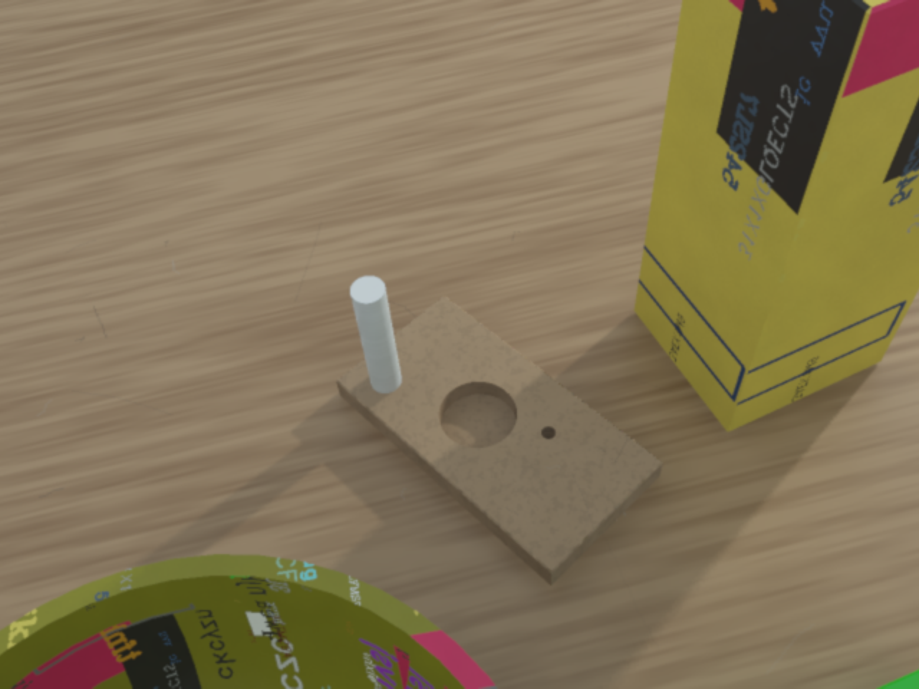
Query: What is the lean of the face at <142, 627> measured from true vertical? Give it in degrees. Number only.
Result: 11
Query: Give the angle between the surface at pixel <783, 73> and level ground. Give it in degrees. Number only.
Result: 90
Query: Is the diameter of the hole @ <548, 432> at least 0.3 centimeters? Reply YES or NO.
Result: YES.
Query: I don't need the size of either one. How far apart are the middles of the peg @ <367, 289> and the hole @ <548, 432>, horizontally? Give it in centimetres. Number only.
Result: 5.4
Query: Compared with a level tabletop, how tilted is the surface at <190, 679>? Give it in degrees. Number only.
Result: 58
